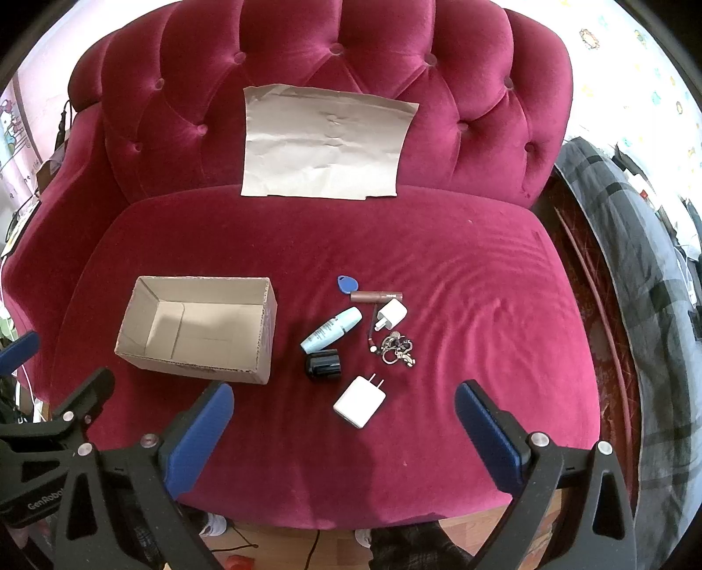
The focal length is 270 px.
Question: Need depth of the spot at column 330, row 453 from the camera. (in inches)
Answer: 11.5

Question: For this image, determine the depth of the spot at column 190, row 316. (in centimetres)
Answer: 35.8

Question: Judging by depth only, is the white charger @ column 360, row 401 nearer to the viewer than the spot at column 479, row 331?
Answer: Yes

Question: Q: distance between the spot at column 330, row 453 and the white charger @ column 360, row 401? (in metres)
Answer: 0.077

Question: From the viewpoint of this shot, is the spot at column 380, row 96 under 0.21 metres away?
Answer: No

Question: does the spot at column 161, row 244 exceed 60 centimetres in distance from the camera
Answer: No

